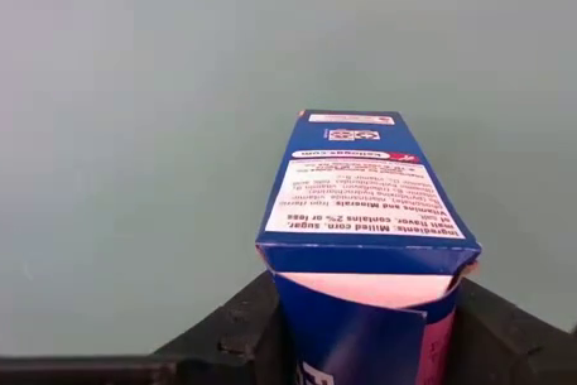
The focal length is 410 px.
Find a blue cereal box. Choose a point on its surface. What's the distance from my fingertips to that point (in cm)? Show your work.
Where the fingertips would meet: pixel (357, 272), depth ≈ 11.0 cm
Blue cereal box: pixel (365, 210), depth ≈ 8.1 cm
Forward = object depth - fingertip depth = 8.1 - 11.0 = -2.9 cm
Right of the fingertips ≈ -0.1 cm
Down from the fingertips ≈ -1.7 cm
Total distance = √(forward² + right² + down²) = √((-2.9)² + (-0.1)² + (-1.7)²) = 3.4 cm
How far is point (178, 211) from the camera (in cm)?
22.0
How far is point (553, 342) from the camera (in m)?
0.06
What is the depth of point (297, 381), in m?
0.08
